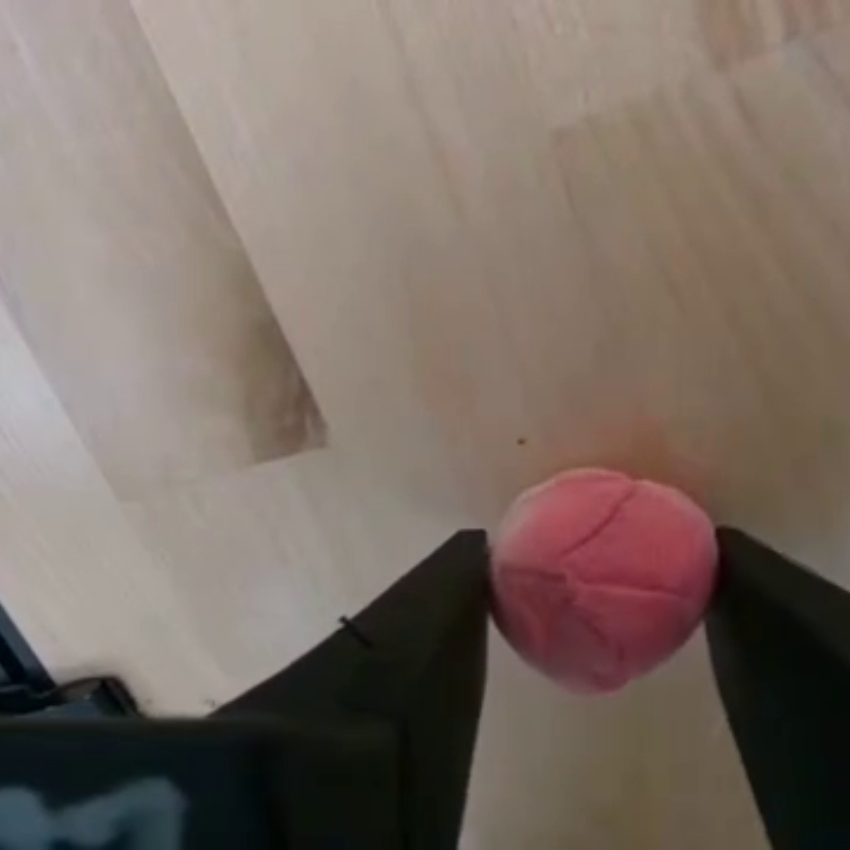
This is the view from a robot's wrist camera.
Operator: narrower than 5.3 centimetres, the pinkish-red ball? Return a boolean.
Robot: True
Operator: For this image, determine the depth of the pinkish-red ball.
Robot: The pinkish-red ball sits about 9.0 centimetres away.
